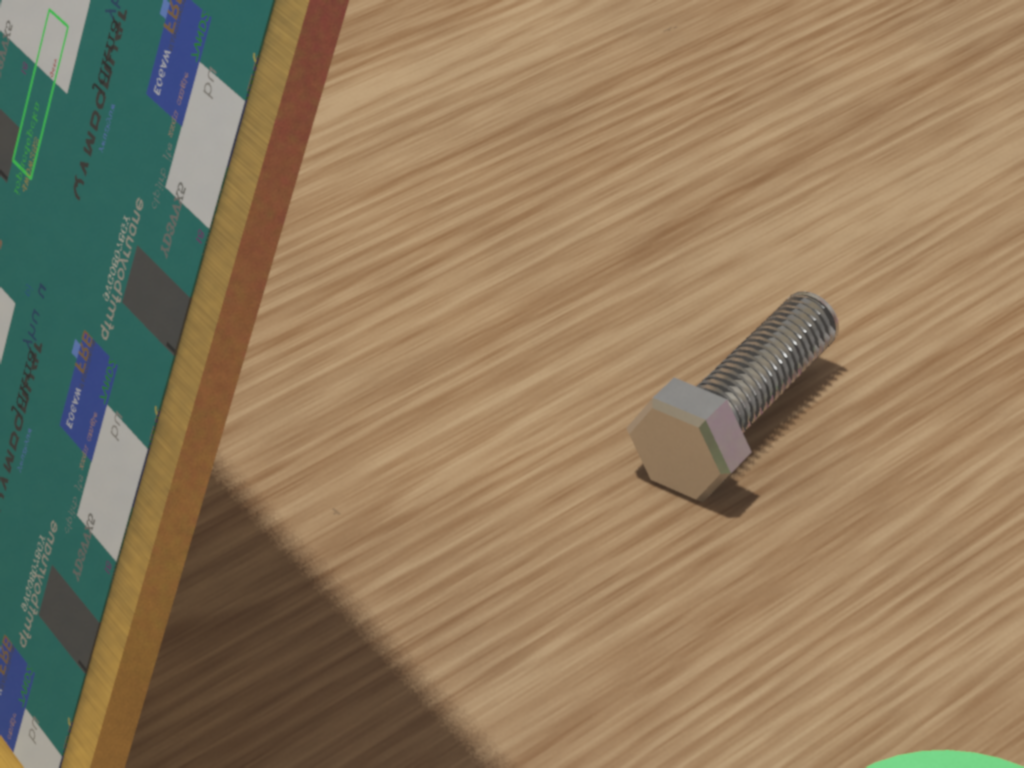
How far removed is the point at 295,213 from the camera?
2.254 feet

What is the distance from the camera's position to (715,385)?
59.4cm

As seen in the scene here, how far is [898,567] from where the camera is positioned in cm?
57.2

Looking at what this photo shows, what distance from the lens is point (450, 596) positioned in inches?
22.36

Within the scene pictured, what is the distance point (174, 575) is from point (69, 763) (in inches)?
1.90

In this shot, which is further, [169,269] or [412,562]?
[412,562]

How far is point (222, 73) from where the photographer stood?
1.435 ft

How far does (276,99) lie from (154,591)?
0.327 feet

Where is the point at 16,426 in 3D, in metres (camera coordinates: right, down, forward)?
(-0.098, 0.008, 0.498)

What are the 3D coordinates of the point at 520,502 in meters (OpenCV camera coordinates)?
(0.002, 0.028, 0.592)

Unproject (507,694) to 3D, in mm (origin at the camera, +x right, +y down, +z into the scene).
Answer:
(-1, 67, 544)

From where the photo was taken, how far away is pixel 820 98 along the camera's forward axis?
727 millimetres

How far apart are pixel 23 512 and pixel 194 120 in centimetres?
9.8

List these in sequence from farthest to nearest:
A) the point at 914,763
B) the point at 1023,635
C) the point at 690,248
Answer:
1. the point at 690,248
2. the point at 1023,635
3. the point at 914,763

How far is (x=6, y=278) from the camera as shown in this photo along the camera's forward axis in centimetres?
49.9

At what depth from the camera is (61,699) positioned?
48.9cm

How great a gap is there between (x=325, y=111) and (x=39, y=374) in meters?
0.251

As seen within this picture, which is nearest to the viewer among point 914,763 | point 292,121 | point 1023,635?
point 292,121

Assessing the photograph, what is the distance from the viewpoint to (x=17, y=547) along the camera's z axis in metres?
0.500

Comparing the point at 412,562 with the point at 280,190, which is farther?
the point at 412,562

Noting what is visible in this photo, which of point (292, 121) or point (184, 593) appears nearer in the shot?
point (292, 121)

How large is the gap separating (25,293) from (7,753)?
9.3 cm

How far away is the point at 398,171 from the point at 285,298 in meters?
0.064
